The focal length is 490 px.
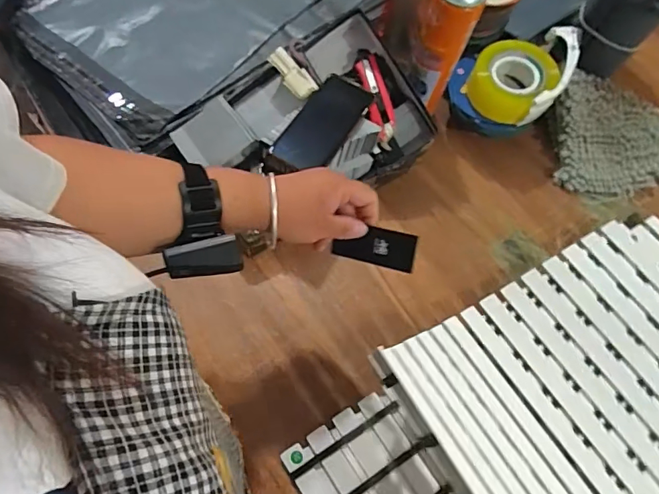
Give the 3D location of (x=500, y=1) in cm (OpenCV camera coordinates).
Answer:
(25.8, -37.6, 79.3)

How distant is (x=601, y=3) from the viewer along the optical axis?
2.666 ft

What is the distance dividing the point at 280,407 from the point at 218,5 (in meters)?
0.72

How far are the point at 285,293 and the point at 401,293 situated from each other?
165 millimetres

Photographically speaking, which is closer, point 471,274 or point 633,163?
point 471,274

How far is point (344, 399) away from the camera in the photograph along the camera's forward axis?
2.073 ft

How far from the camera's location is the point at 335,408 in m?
0.62

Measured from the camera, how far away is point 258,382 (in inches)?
25.00

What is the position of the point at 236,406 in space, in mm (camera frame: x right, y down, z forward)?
(-125, 212, 629)

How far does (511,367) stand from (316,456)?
282 mm

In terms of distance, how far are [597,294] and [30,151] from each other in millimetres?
724

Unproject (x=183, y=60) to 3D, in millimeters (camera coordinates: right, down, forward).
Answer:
(-278, -352, 900)

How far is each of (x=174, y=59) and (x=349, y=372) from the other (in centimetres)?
66.1

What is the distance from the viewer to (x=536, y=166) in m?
0.85

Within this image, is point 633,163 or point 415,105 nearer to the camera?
point 415,105

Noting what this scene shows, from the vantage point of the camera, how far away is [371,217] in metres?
0.50

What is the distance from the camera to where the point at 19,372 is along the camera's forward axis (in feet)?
0.53

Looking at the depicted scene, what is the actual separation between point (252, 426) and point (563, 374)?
0.41 metres

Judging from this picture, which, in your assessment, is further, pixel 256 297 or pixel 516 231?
pixel 516 231

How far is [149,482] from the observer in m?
0.20

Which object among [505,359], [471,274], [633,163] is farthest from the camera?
[633,163]

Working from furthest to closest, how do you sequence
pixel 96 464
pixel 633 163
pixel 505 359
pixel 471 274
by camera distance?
pixel 633 163 → pixel 471 274 → pixel 505 359 → pixel 96 464

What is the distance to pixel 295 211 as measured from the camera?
0.47m
